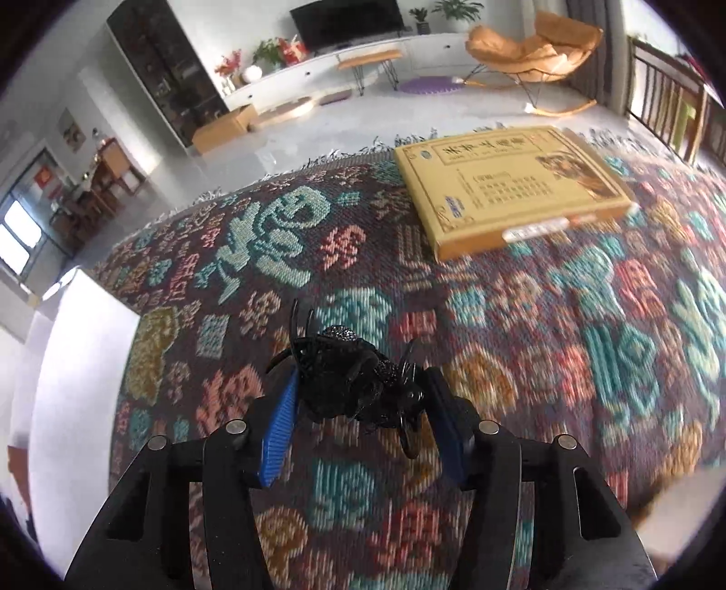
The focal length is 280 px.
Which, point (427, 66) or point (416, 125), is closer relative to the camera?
point (416, 125)

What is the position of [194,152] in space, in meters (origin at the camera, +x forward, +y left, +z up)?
(2.371, 1.807, 1.614)

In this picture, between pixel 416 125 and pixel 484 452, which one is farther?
pixel 416 125

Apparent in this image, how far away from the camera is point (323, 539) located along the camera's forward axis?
0.109 meters

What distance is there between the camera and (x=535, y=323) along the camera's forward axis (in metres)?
0.137

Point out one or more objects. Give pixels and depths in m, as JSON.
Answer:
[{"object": "yellow flat box", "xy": [513, 182], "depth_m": 0.172}]

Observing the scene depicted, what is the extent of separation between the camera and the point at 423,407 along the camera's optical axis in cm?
10.6

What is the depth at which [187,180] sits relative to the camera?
1975 mm

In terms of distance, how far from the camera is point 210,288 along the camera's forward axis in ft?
0.763

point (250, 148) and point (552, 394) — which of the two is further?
point (250, 148)

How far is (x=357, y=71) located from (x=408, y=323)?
2482mm

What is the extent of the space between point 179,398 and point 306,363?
0.459 feet

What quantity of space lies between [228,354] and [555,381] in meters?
0.212

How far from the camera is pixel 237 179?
1567 millimetres

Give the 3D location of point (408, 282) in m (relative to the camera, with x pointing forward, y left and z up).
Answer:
(0.177, -0.031, 0.012)

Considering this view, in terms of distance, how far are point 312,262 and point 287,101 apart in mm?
2622

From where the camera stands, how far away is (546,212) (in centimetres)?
15.4

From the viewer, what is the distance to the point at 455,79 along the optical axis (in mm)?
1391
